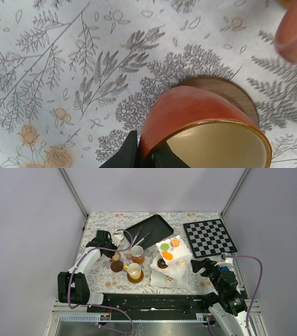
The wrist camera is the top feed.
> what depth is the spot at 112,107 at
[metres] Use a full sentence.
The camera is separated from the spot at 112,107 by 0.235 m.
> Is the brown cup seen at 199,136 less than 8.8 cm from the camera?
No.
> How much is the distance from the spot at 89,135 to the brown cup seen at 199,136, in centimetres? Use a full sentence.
The estimated distance from the brown cup seen at 199,136 to the spot at 89,135 is 12.9 cm.
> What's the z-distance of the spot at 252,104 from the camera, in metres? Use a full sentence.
The range from the camera to the spot at 252,104 is 0.208 m.
